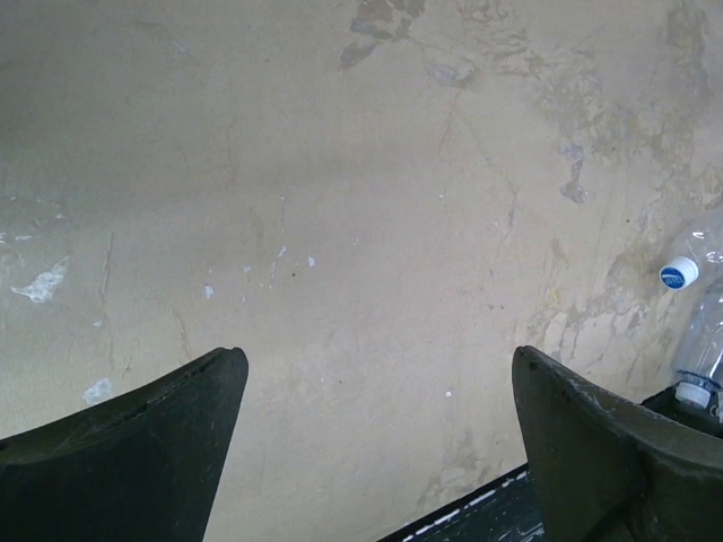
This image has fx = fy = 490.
From the lens, pixel (268, 359) is about 34 cm away.
From the lens, pixel (583, 474) is about 9 cm away.
From the lens, pixel (279, 391) is about 34 cm away.
From the lens, pixel (110, 274) is about 30 cm away.
